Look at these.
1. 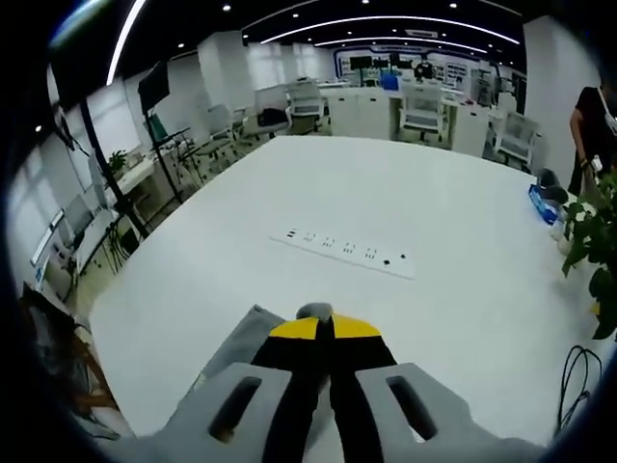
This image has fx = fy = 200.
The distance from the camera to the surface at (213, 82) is 10 feet.
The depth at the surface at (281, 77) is 14 feet.
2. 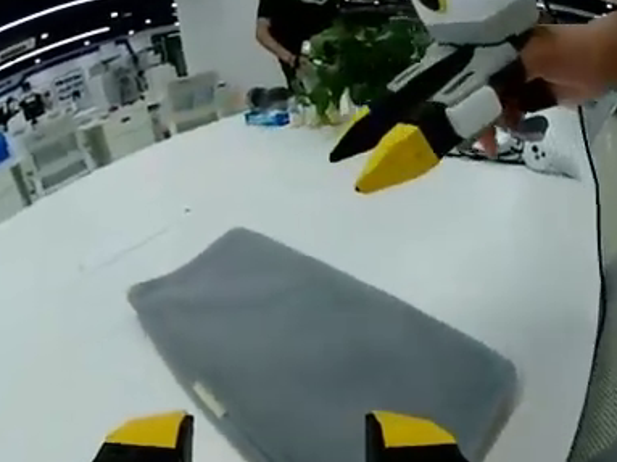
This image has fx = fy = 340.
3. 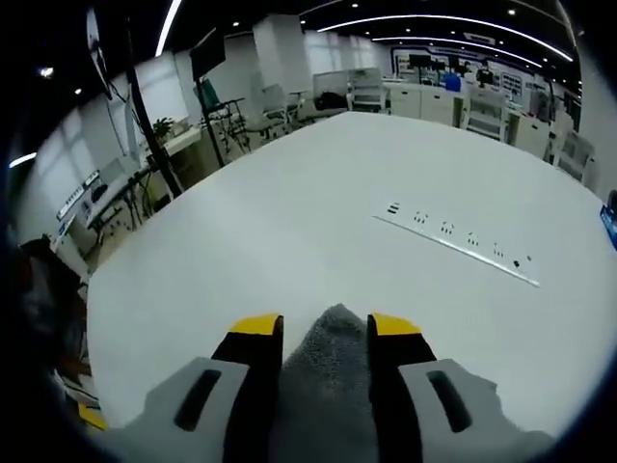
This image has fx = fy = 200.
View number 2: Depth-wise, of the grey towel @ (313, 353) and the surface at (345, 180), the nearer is the grey towel @ (313, 353).
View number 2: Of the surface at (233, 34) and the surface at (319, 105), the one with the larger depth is the surface at (233, 34).
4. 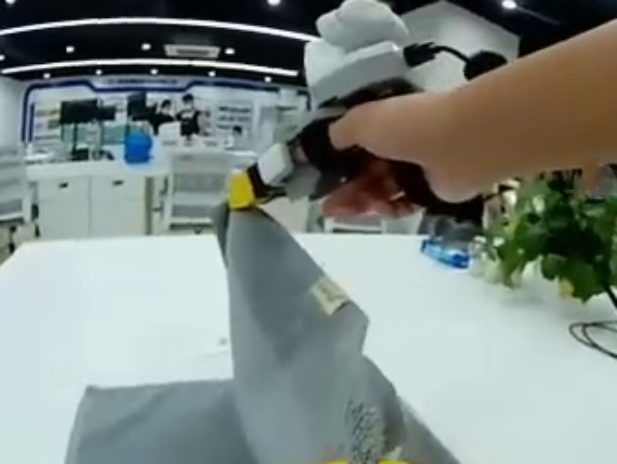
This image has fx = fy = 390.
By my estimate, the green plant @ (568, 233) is 2 feet from the camera.
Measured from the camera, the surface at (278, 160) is 1 foot away.
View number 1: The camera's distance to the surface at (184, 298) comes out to 1 foot.
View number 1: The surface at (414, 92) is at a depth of 6 feet.
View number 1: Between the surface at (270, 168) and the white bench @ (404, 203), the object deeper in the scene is the surface at (270, 168).
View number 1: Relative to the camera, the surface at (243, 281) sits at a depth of 1 foot.
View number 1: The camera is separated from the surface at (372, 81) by 14 feet.
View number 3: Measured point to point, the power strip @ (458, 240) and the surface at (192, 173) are 11 feet apart.
